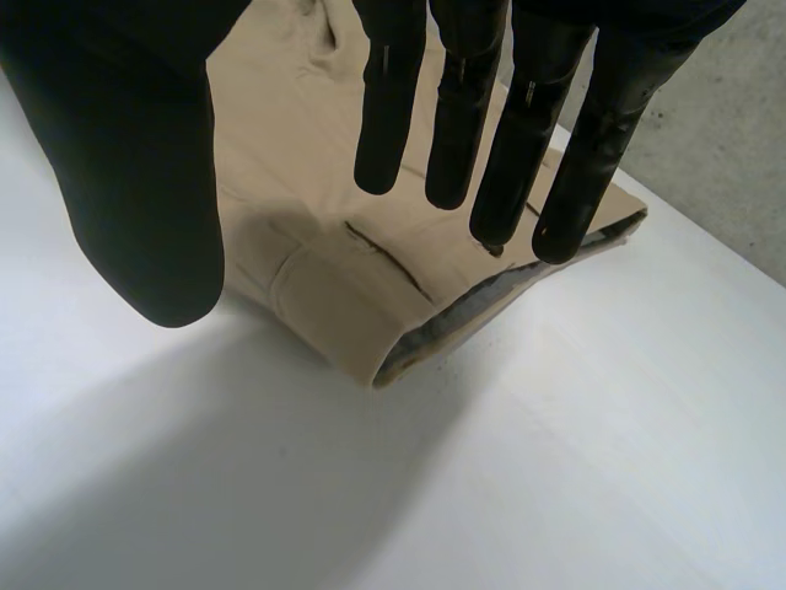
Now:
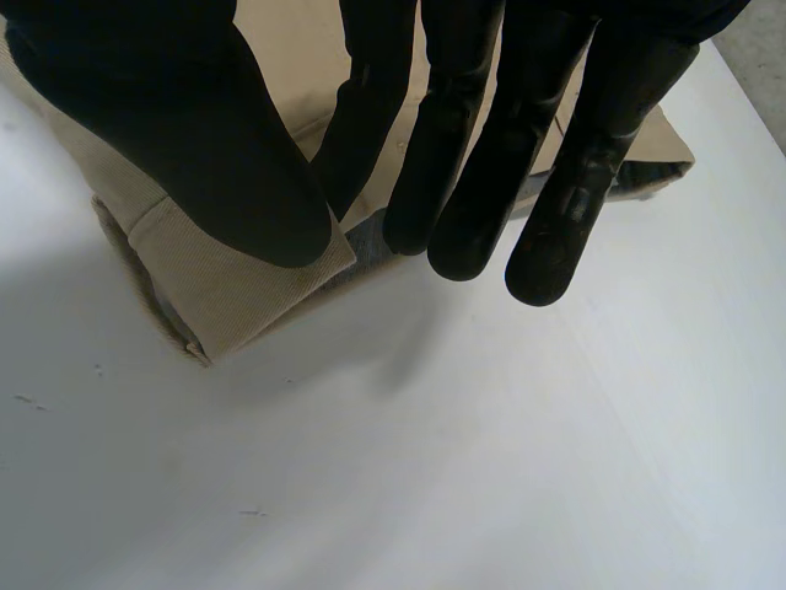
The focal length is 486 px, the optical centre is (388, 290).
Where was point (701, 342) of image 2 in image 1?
[715, 421]
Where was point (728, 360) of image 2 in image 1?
[749, 431]
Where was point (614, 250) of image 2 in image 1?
[592, 355]
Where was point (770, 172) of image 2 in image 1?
[681, 232]
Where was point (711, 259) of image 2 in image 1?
[679, 330]
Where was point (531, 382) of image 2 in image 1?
[577, 551]
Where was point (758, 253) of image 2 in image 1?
[712, 309]
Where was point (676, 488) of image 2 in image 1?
out of view
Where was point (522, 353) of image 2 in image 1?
[553, 516]
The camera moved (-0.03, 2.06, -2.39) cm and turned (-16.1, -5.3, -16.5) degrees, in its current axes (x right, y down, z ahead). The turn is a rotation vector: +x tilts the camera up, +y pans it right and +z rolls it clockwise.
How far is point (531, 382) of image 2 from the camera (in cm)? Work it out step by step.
Same point in image 1: (577, 551)
Lens distortion: small
Corrected for the turn = (577, 551) rotated by (16.1, 5.3, 16.5) degrees = (547, 445)
Parallax in y = 445 - 382 = 63 px
Pixels from centre = 445 - 290 = 155 px
Depth = (focal length * move down - pixels from centre * move ahead) / parallax = (486 * 2.06 - 155 * (-2.39)) / 63 = (1001.16 - (-370.45)) / 63 = 1371.61 / 63 = 21.8 cm
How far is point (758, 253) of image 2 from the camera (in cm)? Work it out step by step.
Same point in image 1: (712, 309)
Lens distortion: small
Corrected for the turn = (712, 309) rotated by (16.1, 5.3, 16.5) degrees = (781, 275)
Parallax in x = 781 - 758 = 23 px
Pixels from centre = 781 - 388 = 393 px
Depth = (focal length * move right - pixels from centre * move ahead) / parallax = (486 * (-0.03) - 393 * (-2.39)) / 23 = (-14.58 - (-939.27)) / 23 = 924.69 / 23 = 40.2 cm
